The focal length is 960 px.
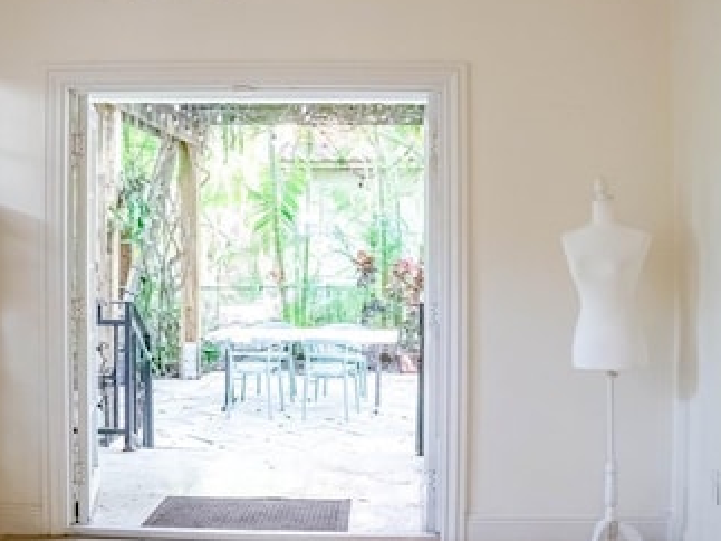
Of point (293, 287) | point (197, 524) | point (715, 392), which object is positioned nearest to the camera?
point (715, 392)

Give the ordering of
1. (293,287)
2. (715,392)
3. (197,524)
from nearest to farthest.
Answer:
1. (715,392)
2. (197,524)
3. (293,287)

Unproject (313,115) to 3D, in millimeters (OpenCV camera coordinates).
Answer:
(-446, -1445, 8932)

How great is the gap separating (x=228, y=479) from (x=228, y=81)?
2.30 metres

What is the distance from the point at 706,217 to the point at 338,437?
11.1 ft

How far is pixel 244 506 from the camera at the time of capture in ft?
15.5

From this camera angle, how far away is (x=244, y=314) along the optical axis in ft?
31.1

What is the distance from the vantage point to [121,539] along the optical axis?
4.12 meters

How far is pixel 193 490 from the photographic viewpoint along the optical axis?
16.4 ft

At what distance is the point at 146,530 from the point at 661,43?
3041mm

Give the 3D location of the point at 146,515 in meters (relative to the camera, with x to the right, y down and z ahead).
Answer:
(-1.03, 1.17, 4.52)

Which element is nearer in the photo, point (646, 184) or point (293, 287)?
point (646, 184)

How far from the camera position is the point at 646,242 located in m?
3.80

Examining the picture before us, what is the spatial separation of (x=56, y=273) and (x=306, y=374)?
3.53m

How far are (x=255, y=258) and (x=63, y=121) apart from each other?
5.44 metres

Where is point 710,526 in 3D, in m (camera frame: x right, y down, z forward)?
(1.28, 0.94, 3.70)

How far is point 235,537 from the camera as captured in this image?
4.16 m

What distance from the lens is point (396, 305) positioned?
9.47 m

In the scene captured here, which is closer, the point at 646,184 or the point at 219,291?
the point at 646,184

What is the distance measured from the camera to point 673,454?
4.16m

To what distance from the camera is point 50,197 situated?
4.07m

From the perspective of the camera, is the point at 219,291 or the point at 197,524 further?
the point at 219,291

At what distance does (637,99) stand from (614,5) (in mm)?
405
